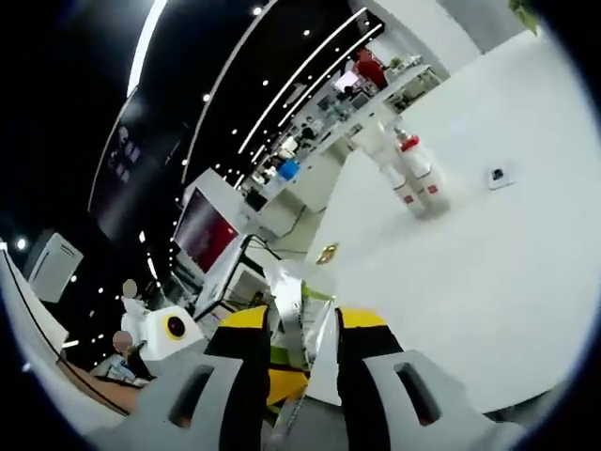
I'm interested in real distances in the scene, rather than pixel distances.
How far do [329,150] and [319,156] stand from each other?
0.320m

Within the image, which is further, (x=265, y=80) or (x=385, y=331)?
(x=265, y=80)

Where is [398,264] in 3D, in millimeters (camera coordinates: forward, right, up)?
(292, 157, -70)

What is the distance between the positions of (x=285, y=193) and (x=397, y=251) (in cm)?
382.3

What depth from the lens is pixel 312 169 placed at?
2.855 meters

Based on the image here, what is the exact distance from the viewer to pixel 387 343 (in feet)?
0.219

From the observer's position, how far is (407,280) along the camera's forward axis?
0.835 ft

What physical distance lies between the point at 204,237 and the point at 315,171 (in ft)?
7.903

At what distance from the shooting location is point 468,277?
0.170 meters

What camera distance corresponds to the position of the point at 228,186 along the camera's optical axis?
4.719 metres

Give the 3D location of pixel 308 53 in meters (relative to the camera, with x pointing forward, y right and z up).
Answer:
(3.468, 0.150, 4.023)

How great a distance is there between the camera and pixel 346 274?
39.1 centimetres

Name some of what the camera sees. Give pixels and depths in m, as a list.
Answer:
- bottles (422,170): 0.249 m
- tube (299,324): 0.095 m

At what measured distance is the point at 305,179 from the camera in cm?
298.1

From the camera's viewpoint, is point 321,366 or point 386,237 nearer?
point 321,366

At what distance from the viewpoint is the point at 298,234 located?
3.479m

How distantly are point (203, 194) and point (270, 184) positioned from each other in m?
3.099

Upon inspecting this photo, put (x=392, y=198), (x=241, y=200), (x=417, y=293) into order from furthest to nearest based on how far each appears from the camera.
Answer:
(x=241, y=200), (x=392, y=198), (x=417, y=293)
